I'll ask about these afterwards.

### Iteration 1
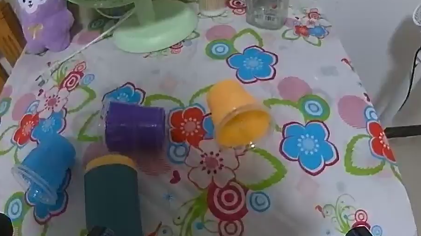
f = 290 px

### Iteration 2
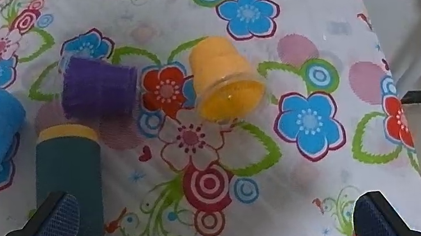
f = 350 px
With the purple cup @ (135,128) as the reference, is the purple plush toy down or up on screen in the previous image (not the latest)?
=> up
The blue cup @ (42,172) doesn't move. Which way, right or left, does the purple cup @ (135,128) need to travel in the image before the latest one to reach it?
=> left
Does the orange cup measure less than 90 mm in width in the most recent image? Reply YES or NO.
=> YES
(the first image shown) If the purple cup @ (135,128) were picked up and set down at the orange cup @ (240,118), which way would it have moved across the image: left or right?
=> right
